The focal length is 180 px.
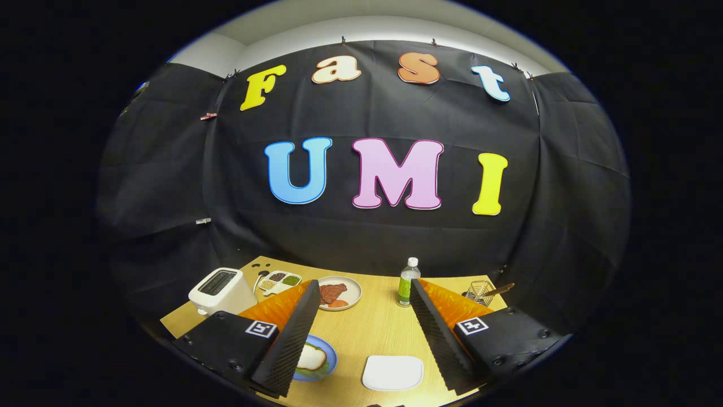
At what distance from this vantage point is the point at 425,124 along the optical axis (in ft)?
1.971

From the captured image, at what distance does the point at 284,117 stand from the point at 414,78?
0.599 m

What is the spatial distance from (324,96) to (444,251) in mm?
911

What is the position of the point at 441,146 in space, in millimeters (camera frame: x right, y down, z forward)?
(281, -274, 611)

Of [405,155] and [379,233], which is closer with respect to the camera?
[405,155]

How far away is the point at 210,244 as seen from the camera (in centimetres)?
84.5

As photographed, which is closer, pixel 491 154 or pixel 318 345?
pixel 318 345

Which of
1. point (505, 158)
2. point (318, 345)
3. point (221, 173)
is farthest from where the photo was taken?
point (221, 173)

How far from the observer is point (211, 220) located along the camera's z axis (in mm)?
866

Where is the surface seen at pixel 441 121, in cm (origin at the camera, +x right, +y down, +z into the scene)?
(28.8, -39.2, 58.6)

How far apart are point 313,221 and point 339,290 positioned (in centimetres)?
35.4

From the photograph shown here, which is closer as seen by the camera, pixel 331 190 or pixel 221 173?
pixel 331 190

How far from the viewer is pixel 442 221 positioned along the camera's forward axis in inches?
27.06

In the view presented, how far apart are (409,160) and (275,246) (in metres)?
0.794

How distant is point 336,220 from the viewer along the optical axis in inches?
29.92

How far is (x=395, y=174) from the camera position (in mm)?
666

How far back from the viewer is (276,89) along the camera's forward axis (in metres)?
0.649

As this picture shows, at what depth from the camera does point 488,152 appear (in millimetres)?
589

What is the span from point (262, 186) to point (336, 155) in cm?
41.9

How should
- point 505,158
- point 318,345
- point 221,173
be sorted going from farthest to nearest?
1. point 221,173
2. point 505,158
3. point 318,345

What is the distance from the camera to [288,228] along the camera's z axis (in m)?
0.820

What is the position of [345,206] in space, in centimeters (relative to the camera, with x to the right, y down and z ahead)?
(-8.4, -2.3, 73.6)

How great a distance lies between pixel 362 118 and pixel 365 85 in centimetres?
18.2
